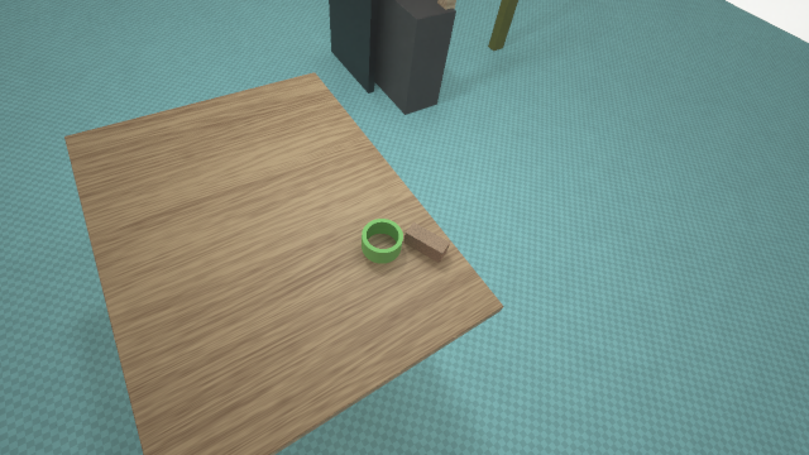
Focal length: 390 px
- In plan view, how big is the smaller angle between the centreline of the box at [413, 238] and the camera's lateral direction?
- 32 degrees
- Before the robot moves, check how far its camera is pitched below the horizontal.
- 54 degrees
